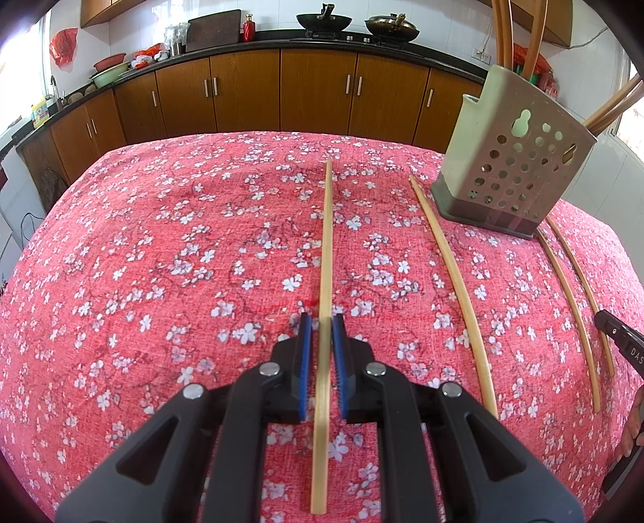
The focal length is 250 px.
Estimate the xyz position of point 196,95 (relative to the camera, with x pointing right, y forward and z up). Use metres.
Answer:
(-0.693, 1.021, 0.936)

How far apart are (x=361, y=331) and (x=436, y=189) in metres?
0.165

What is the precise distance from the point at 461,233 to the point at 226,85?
1.374 meters

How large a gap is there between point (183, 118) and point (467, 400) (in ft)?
5.397

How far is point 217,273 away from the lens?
0.144 metres

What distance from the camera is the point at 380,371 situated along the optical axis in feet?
0.242

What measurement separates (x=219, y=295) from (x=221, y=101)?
139.1 centimetres

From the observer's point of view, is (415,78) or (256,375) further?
(415,78)

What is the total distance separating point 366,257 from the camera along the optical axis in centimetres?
16.1

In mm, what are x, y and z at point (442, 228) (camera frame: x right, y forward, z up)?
(102, 187, 28)

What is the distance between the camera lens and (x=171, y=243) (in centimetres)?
15.7

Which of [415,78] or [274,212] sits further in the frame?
[415,78]

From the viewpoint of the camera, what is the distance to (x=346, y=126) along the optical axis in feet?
3.957

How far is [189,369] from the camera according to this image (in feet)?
0.345

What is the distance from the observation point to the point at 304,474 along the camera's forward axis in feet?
0.261

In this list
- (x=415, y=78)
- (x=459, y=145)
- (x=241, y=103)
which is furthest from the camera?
(x=241, y=103)

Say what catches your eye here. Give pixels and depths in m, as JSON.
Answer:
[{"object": "holder", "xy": [519, 169], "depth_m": 0.144}, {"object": "desk", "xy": [161, 262], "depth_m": 0.145}, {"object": "chopsticks", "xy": [326, 258], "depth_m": 0.152}]

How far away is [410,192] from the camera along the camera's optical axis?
0.707ft
